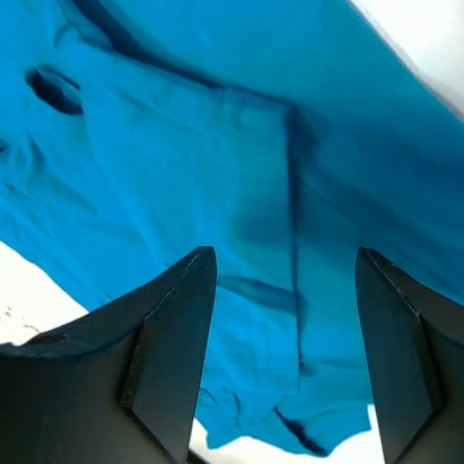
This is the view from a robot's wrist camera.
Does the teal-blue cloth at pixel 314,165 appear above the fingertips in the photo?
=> yes
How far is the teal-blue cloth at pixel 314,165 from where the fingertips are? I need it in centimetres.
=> 3.2
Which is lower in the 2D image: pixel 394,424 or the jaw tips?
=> pixel 394,424
